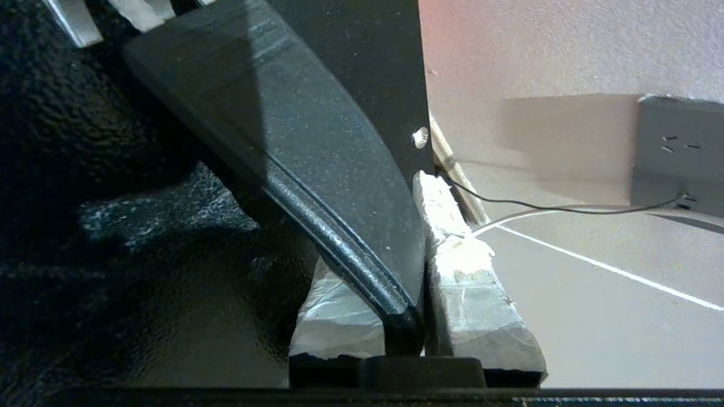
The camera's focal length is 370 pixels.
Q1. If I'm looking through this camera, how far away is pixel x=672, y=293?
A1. about 49.3 centimetres

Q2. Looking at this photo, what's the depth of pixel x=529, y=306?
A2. about 59.9 centimetres

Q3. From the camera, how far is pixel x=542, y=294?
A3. about 59.6 centimetres

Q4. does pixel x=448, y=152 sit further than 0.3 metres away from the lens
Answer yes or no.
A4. yes

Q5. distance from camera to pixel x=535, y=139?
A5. about 39.3 centimetres

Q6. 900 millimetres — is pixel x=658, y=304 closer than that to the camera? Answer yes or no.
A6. yes

